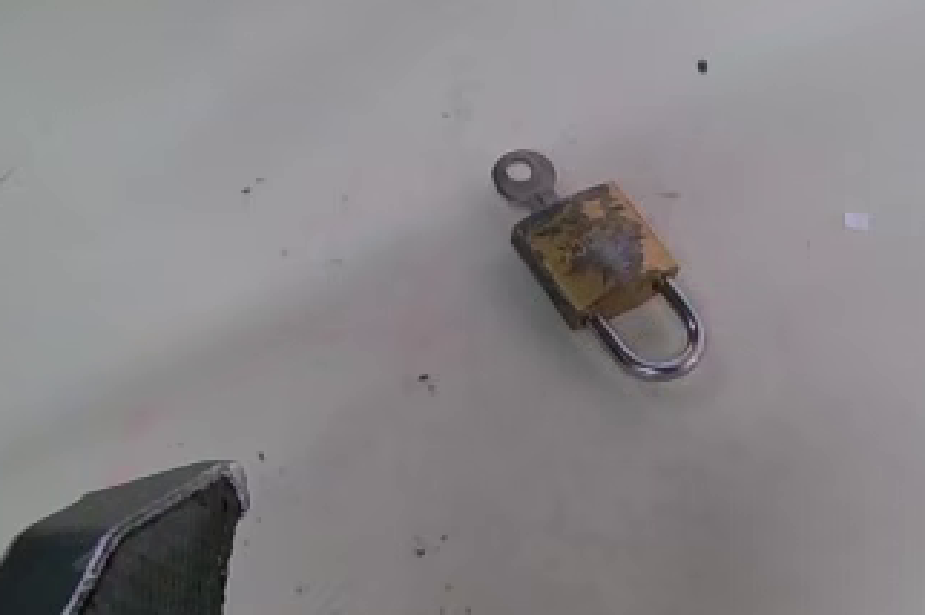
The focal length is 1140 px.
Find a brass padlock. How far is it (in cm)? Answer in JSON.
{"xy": [598, 257], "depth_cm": 20.9}
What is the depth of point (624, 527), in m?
0.19
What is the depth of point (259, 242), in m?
0.22
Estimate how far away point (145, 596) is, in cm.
7.8
